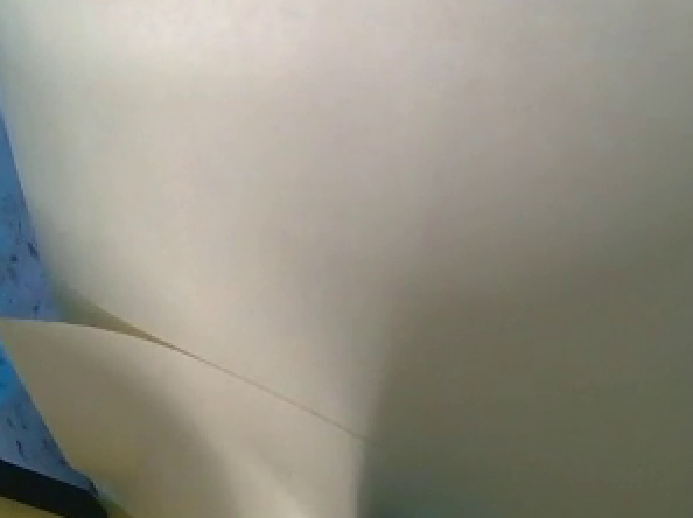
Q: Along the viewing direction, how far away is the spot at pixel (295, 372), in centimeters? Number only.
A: 9
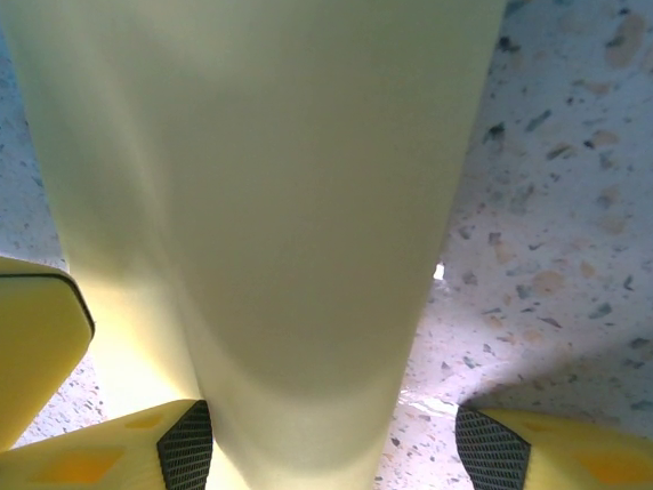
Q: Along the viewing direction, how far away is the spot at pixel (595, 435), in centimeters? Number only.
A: 7
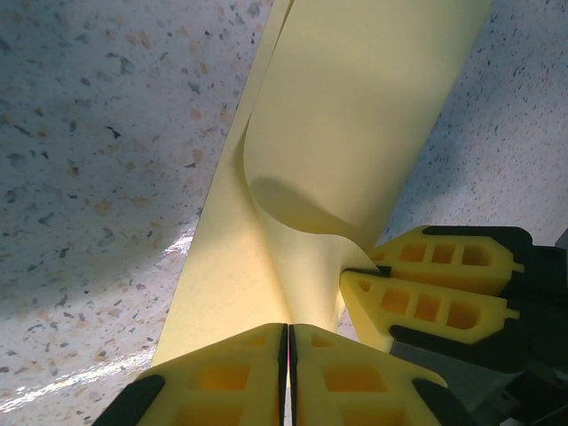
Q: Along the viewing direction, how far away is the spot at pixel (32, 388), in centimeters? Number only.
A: 9
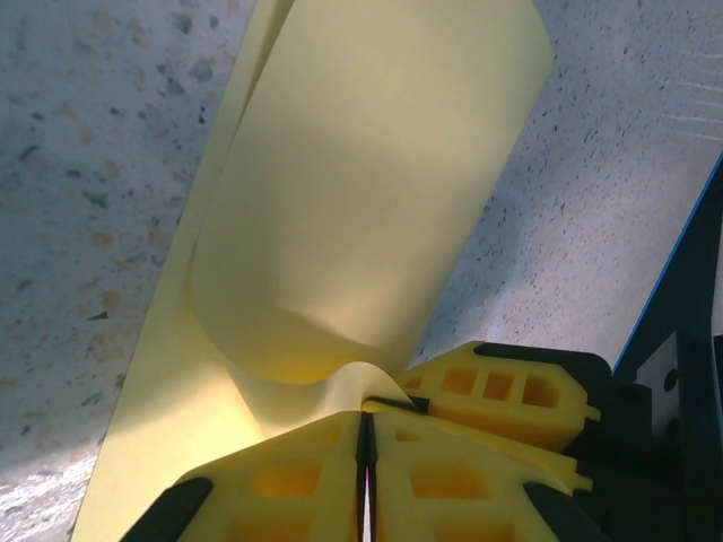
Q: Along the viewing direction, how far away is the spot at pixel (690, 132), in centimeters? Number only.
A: 33
